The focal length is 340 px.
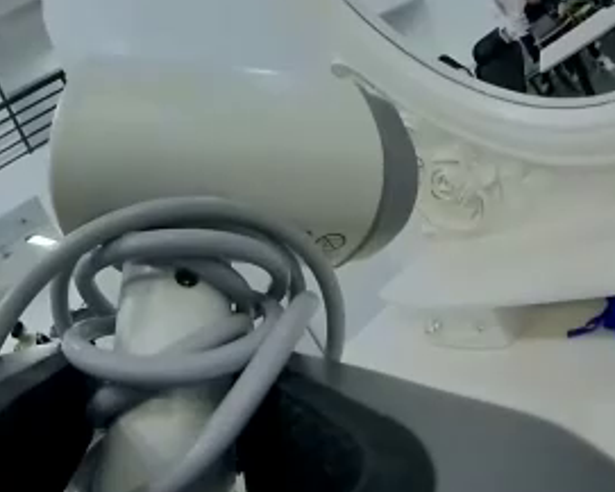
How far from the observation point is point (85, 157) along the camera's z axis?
8.3cm

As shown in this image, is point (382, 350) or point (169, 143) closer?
point (169, 143)

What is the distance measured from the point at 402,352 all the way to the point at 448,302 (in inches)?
5.99

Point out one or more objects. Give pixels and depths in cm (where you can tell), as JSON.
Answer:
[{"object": "barrel", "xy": [230, 166], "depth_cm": 9.7}, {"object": "grey cord", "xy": [182, 282]}]

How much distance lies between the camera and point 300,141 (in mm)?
104

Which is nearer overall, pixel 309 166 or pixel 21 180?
pixel 309 166

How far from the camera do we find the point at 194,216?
9.4 centimetres

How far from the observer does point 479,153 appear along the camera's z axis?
432 millimetres

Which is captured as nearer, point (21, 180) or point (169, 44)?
point (169, 44)

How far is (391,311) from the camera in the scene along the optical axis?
0.68 metres

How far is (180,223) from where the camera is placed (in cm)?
9.3

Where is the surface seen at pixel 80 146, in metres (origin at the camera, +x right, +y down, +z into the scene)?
(-0.065, -0.028, 0.082)

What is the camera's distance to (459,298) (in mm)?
432

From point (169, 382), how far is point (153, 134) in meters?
0.07

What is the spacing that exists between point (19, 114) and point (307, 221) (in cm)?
424.8

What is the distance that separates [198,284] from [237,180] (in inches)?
1.30

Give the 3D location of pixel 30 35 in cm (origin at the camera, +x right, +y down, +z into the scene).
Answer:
(-335.8, -270.7, 284.4)

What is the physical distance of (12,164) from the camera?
2.55m
